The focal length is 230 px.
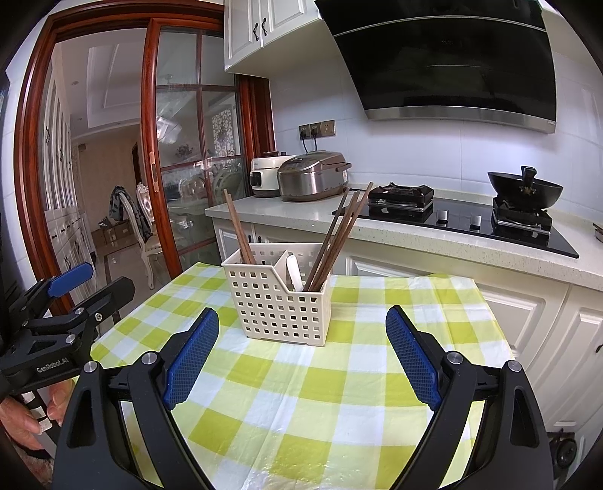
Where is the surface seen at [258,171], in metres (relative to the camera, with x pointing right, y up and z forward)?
(-0.239, 0.416, 1.188)

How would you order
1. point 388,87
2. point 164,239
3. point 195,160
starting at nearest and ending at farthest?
1. point 388,87
2. point 164,239
3. point 195,160

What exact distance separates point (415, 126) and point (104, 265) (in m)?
4.425

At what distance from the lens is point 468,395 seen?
5.3cm

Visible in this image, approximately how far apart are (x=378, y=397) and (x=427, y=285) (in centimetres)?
31.0

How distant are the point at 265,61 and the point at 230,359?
4.652 ft

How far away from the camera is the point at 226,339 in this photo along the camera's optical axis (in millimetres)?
381

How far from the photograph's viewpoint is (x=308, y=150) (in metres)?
1.337

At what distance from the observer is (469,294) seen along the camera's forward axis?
1.346 feet

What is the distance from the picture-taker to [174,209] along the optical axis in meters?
1.178

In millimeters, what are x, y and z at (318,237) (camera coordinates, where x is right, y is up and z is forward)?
(50, 37, 748)

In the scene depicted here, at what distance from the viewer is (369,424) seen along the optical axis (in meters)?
0.211

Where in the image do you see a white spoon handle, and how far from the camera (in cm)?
(295, 272), 36.2 cm

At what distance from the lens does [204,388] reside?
274 mm

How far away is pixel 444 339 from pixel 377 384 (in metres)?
0.148

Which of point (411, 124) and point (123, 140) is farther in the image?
point (123, 140)

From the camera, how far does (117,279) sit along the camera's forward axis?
12.0 cm

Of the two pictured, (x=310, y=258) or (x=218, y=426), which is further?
(x=310, y=258)
